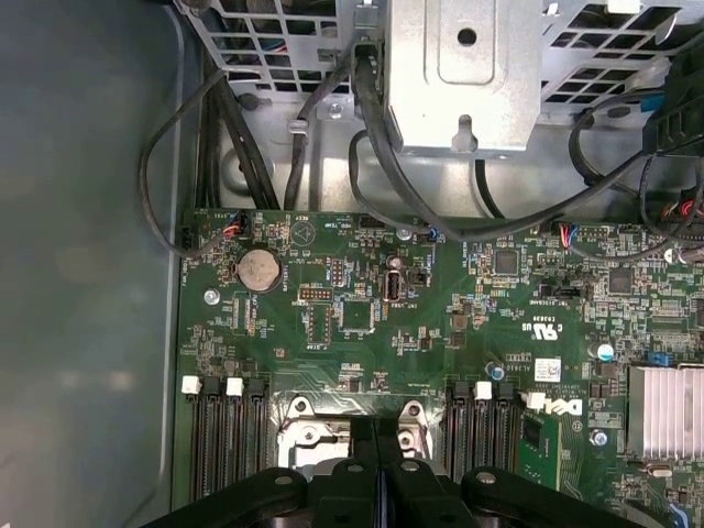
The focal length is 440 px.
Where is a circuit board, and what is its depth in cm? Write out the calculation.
Pixel: (353, 314)
Opposite edges: (177, 357), (628, 373)
Size in pixels = √((628 - 177)² + (373 - 357)²) = 451 px
True size ≈ 22.5 cm
Depth = focal length × true size / size in pixels = 440 × 22.5 / 451 = 22.0 cm
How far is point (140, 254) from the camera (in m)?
0.181
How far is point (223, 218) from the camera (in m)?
0.218
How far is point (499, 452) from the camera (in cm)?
21.2
